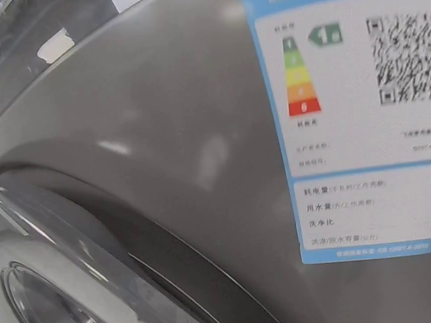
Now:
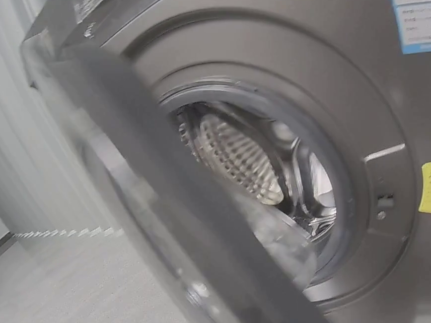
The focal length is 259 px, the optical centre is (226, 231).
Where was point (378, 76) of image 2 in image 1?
[259, 290]
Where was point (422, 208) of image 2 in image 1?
out of view
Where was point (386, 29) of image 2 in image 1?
[270, 222]
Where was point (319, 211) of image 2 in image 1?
hidden
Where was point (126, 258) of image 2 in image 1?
out of view
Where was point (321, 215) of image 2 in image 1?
hidden
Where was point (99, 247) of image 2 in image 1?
hidden
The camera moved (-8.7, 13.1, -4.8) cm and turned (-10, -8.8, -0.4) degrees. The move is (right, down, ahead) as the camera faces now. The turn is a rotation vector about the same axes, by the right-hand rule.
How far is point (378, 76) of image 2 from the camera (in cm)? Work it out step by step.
Match in image 1: (259, 290)
Lens distortion: too large to triangulate
Estimated depth: about 16.8 cm
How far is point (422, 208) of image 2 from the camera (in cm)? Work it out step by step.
Match in image 1: out of view, so can't triangulate
Estimated depth: about 21.7 cm
